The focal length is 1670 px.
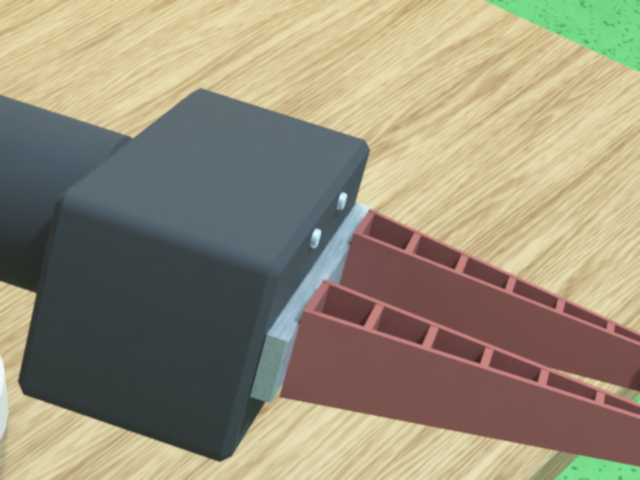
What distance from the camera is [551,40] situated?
1.248 m

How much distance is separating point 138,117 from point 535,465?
399 mm

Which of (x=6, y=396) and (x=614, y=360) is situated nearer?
(x=614, y=360)

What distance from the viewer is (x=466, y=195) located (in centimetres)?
110.3

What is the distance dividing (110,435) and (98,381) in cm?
52.4

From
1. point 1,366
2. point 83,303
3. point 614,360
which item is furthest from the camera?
point 1,366

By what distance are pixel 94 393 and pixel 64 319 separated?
0.067 feet

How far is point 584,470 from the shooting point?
2.121m

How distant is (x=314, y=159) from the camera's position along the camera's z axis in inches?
18.64

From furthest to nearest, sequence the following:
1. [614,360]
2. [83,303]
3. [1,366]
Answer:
[1,366] → [614,360] → [83,303]

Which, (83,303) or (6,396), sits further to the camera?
(6,396)

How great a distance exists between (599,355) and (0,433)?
1.710ft

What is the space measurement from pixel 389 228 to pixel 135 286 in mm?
111

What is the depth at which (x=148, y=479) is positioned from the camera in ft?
2.974

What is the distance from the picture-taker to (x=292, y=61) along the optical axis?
3.988 feet

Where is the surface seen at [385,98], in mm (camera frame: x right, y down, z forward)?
(47, -101, 1184)

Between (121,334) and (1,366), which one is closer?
(121,334)

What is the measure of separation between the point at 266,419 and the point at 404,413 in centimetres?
52.6

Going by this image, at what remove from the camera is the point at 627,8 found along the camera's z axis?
2.956m

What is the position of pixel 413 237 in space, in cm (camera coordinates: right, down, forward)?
(2.7, -0.1, 48.6)

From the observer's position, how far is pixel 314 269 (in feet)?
1.480

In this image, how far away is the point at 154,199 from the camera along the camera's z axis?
41.3 cm

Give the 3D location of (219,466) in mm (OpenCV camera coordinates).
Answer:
(-55, 124, 915)
